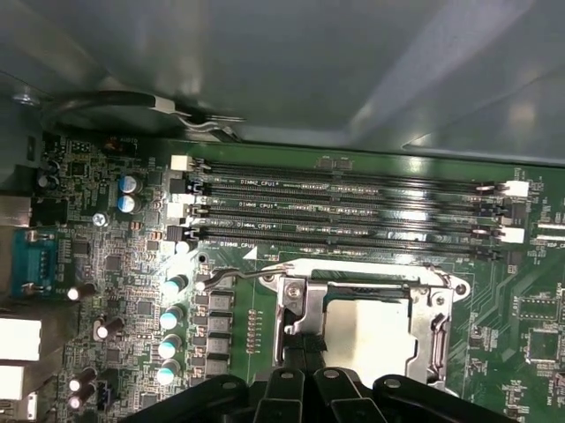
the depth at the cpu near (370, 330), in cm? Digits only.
16.5
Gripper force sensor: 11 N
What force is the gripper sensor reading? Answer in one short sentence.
The gripper force sensor reads 11 N.
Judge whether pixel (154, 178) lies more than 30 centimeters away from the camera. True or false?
false
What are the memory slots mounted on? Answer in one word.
Motherboard
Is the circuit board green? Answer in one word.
Yes
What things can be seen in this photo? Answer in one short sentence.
There is a circuit board with long black memory slots, a metal processor socket, capacitors, a cable and a black gripper.
